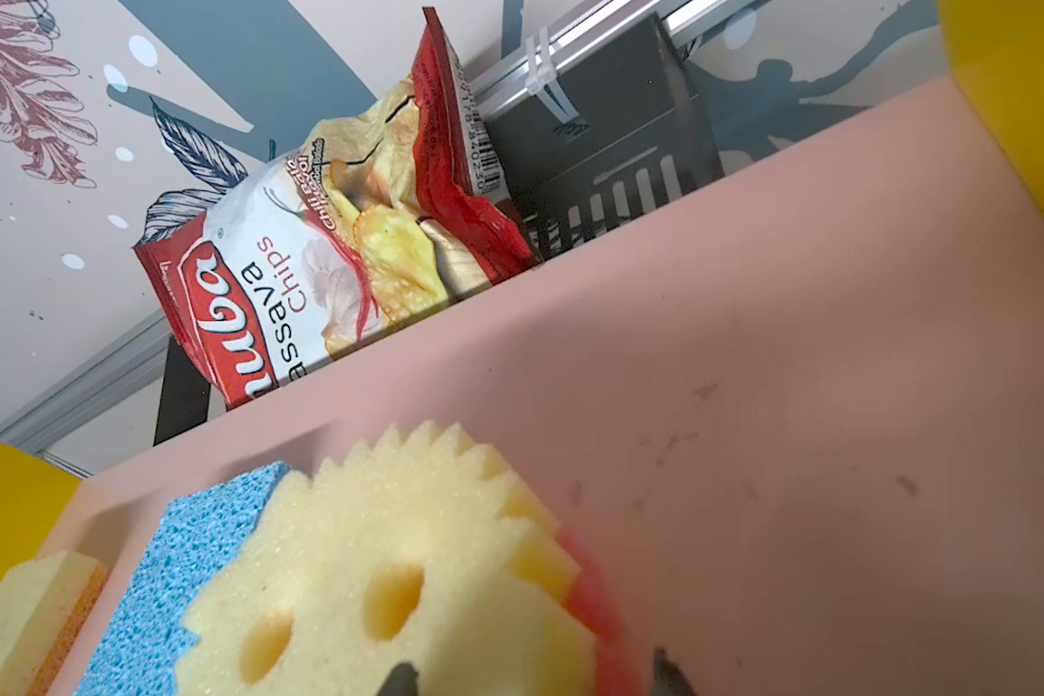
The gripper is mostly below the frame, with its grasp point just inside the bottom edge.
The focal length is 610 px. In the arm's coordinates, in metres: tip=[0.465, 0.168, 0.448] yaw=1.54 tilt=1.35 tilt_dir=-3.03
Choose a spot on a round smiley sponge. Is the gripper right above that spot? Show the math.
Round smiley sponge: at (381, 610)
Where the gripper would land: (535, 694)
Gap right in the image ≈ -0.030 m
Gap up in the image ≈ 0.017 m
Image right, in the arm's axes = (cos(yaw), sin(yaw)) = (cos(1.54), sin(1.54)) = (0.031, 1.000)
Image up, in the arm's axes = (-sin(yaw), cos(yaw)) = (-1.000, 0.031)
Move = gap right × image right + gap up × image up = -0.030 × (0.031, 1.000) + 0.017 × (-1.000, 0.031) = (-0.018, -0.029) m
New position = tip + move = (0.465, 0.168) + (-0.018, -0.029) = (0.447, 0.139) m
Length of the move = √((-0.018)² + (-0.029)²) = 0.034 m
Lined up (within 0.02 m)? 0.034 ≥ 0.02, so no
